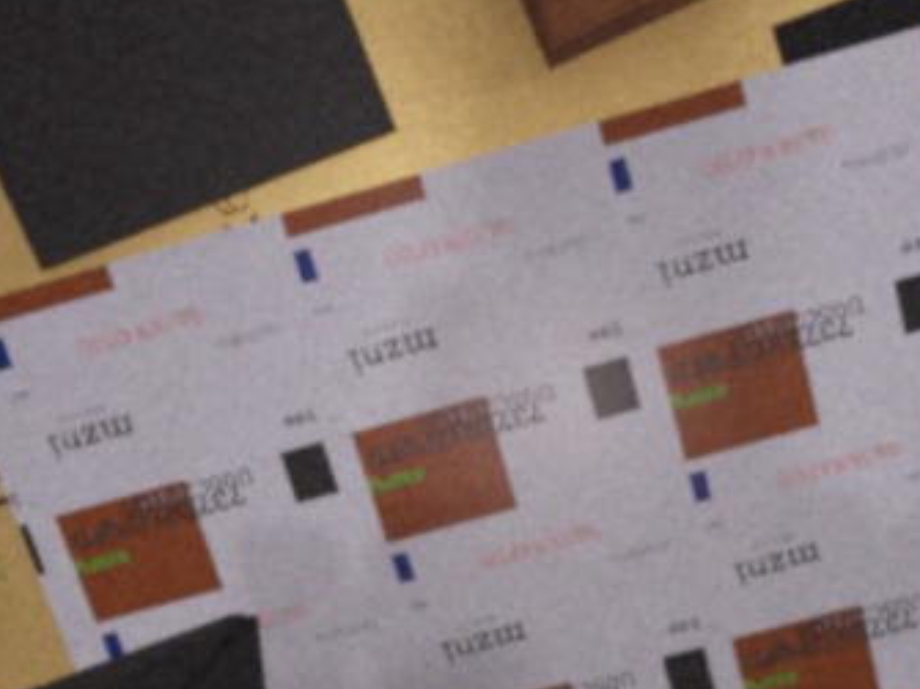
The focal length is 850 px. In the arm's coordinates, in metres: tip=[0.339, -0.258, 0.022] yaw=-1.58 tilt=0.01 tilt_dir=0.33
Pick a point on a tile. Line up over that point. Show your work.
Tile: at (141, 67)
Spot straight below the gripper: (604, 564)
Gap right in the image ~ -0.082 m
Gap up in the image ~ 0.097 m
Image right, in the arm's axes = (cos(yaw), sin(yaw)) = (cos(-1.58), sin(-1.58)) = (-0.009, -1.000)
Image up, in the arm's axes = (-sin(yaw), cos(yaw)) = (1.000, -0.009)
Move = gap right * image right + gap up * image up = -0.082 * (-0.009, -1.000) + 0.097 * (1.000, -0.009) = (0.098, 0.081) m
New position = tip + move = (0.339, -0.258) + (0.098, 0.081) = (0.437, -0.177) m
Distance to move = sqrt(0.098**2 + 0.081**2) = 0.127 m
Lined up before moving (within 0.02 m)? 0.127 >= 0.02, so no
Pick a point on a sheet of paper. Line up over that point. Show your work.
Sheet of paper: at (583, 440)
Spot straight below the gripper: (604, 564)
Gap right in the image ~ -0.004 m
Gap up in the image ~ 0.025 m
Image right, in the arm's axes = (cos(yaw), sin(yaw)) = (cos(-1.58), sin(-1.58)) = (-0.009, -1.000)
Image up, in the arm's axes = (-sin(yaw), cos(yaw)) = (1.000, -0.009)
Move = gap right * image right + gap up * image up = -0.004 * (-0.009, -1.000) + 0.025 * (1.000, -0.009) = (0.025, 0.004) m
New position = tip + move = (0.339, -0.258) + (0.025, 0.004) = (0.364, -0.254) m
Distance to move = sqrt(0.025**2 + 0.004**2) = 0.025 m
Lined up before moving (within 0.02 m)? 0.025 >= 0.02, so no
